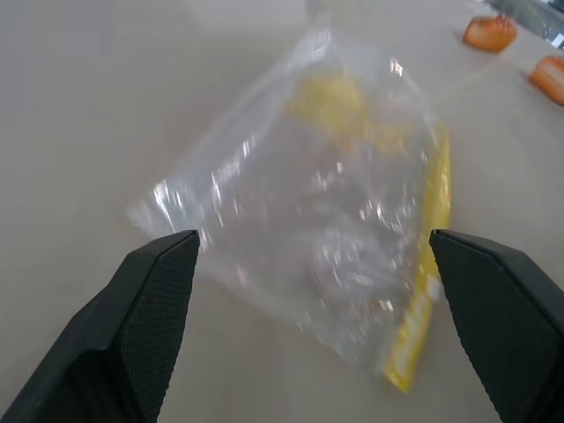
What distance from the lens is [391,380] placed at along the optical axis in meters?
0.14

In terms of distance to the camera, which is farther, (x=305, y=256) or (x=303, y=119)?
(x=303, y=119)

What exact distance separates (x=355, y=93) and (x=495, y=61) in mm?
348

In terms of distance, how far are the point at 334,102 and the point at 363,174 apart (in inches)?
3.33

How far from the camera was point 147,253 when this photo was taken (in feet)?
0.24

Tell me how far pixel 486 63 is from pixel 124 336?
574mm

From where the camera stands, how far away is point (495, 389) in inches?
2.80

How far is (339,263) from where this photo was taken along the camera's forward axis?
167 mm

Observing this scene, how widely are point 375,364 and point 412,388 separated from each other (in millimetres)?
16

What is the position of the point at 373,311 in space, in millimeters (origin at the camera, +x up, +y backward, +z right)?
(-44, -155, 41)

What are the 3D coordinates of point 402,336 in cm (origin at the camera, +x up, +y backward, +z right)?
(-5.4, -15.1, 5.2)

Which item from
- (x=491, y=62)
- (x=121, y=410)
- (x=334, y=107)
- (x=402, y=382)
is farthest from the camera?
(x=491, y=62)

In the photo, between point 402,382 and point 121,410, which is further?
point 402,382

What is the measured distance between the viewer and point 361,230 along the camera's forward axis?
0.610 ft

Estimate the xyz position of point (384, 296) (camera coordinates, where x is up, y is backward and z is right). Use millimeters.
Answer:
(-39, -162, 48)

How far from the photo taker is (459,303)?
0.279 feet

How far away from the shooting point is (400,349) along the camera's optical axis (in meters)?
0.15

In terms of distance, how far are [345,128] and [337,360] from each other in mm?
171

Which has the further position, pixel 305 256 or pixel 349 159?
pixel 349 159

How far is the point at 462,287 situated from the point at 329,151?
0.15 meters

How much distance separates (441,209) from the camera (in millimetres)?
216

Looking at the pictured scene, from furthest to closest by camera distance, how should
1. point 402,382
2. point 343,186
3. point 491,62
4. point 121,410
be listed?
point 491,62 → point 343,186 → point 402,382 → point 121,410

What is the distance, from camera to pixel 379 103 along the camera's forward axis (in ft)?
0.96
